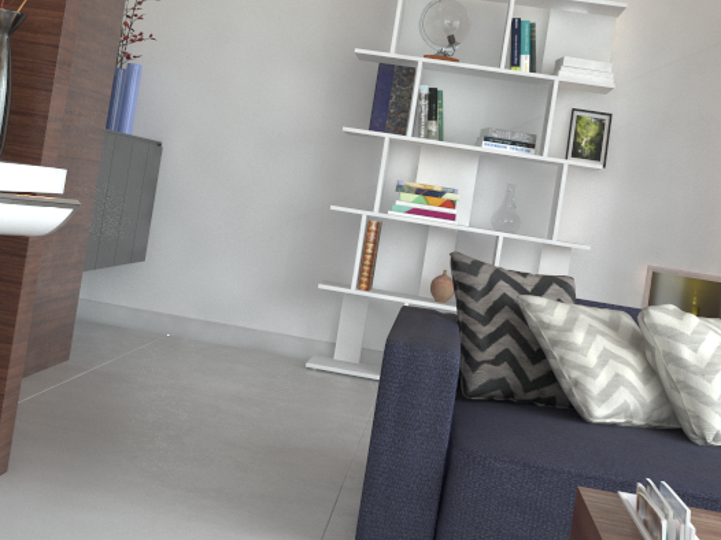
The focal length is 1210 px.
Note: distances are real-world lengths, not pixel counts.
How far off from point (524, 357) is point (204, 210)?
2762 millimetres

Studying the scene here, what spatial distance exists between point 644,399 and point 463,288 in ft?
1.82

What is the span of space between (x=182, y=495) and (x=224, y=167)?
2.93 metres

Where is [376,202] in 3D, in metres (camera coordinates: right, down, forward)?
(0.07, -0.31, 5.43)

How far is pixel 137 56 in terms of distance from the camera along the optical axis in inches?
223

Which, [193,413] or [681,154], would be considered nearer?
[193,413]

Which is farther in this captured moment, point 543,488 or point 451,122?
point 451,122

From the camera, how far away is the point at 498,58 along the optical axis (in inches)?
223

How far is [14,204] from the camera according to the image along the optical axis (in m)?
2.25

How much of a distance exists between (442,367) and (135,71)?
338cm

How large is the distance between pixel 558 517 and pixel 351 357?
3.10m

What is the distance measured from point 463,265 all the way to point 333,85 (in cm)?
251

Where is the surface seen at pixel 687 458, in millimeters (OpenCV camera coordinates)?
(764, 438, 2962)

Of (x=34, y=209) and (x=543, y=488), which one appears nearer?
(x=34, y=209)

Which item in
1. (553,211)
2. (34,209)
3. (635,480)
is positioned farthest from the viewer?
(553,211)

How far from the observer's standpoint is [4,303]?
112 inches

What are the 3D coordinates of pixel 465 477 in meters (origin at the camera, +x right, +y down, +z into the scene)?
(0.23, 0.45, 2.72)

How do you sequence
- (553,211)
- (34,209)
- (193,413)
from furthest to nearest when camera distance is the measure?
(553,211) → (193,413) → (34,209)

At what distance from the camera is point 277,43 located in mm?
5739

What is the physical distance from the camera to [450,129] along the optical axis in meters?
5.70

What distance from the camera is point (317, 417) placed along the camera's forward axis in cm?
440

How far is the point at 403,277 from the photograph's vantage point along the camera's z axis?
575cm

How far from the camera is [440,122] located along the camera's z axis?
549cm
